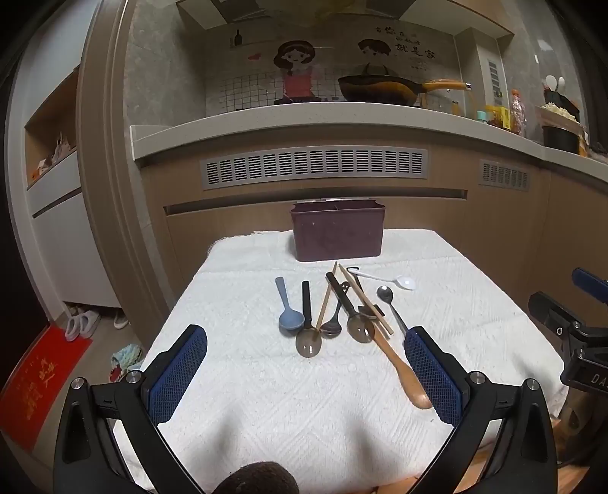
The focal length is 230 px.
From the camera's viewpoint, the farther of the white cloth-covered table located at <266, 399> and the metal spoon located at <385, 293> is the metal spoon.
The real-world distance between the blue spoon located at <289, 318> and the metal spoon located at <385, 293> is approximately 15.8 centimetres.
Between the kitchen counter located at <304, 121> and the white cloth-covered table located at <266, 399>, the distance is 52.4 centimetres.
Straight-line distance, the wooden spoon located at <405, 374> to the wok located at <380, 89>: 78.3 centimetres.
